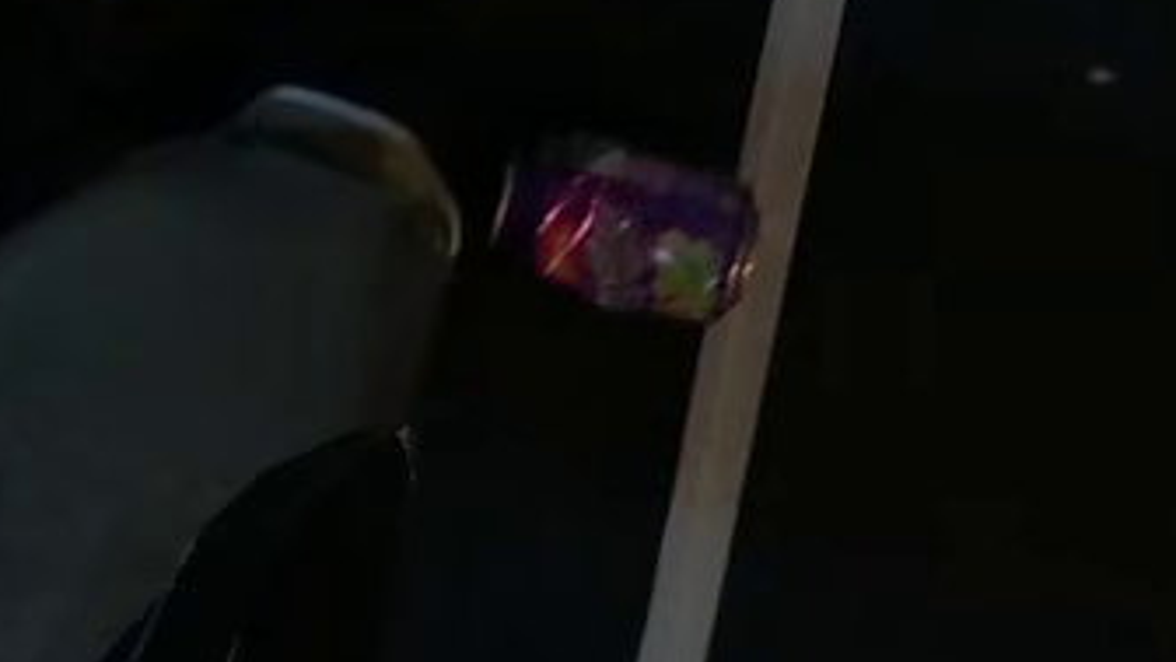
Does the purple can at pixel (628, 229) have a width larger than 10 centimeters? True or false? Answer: False
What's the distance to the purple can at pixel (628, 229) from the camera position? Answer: 56.2 centimeters
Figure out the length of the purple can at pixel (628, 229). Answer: 10.4 centimeters
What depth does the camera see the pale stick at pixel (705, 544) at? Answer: 63.9 centimeters
